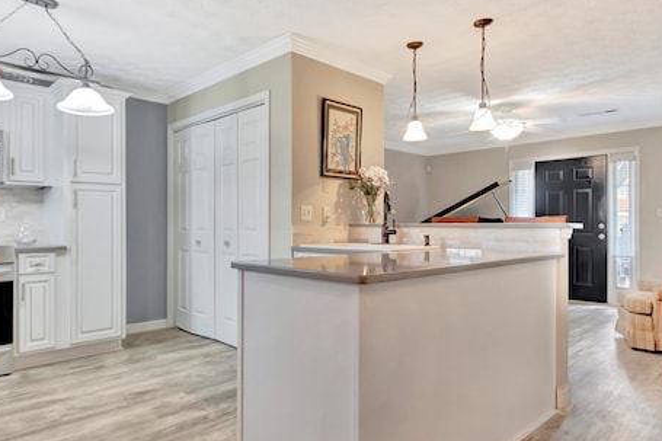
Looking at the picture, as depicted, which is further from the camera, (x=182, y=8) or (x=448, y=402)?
(x=182, y=8)

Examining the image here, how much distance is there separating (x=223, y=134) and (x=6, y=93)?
6.07 ft

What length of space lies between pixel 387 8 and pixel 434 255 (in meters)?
1.60

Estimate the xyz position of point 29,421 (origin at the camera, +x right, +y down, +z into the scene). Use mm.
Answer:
(-1634, 1090, 2219)

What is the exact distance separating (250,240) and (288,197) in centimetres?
57

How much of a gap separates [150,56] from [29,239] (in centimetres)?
176

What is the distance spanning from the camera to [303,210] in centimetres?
336

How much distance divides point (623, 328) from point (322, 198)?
3.19 meters

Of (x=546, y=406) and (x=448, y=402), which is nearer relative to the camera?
(x=448, y=402)

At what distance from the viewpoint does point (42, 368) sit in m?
3.08

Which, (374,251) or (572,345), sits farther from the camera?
(572,345)

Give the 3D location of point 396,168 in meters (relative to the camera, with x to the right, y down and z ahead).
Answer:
(1.05, -0.86, 7.55)

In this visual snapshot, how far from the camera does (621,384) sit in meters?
3.18

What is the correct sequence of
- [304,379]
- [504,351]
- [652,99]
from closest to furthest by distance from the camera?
[304,379] < [504,351] < [652,99]

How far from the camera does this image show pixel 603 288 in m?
6.35

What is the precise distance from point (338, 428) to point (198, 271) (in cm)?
300

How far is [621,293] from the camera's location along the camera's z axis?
459cm

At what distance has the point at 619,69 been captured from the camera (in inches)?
161

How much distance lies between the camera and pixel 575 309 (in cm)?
591

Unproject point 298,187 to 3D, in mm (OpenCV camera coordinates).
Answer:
(-252, -248, 3326)

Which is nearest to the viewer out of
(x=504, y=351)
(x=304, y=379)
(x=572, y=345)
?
(x=304, y=379)

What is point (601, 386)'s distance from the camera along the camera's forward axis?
10.3 feet

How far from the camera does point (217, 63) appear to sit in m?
3.66
